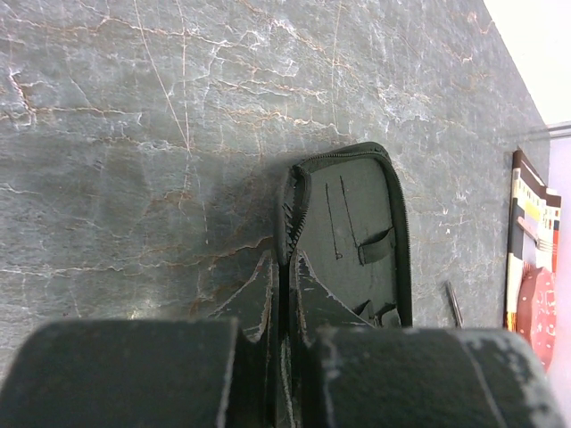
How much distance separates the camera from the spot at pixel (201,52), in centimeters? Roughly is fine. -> around 19cm
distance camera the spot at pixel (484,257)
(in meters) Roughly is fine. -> around 0.49m
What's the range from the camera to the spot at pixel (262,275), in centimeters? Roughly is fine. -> around 12cm
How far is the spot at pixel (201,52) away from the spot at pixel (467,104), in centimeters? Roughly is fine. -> around 39cm
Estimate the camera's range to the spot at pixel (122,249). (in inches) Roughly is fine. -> around 6in
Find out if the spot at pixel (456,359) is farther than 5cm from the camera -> no
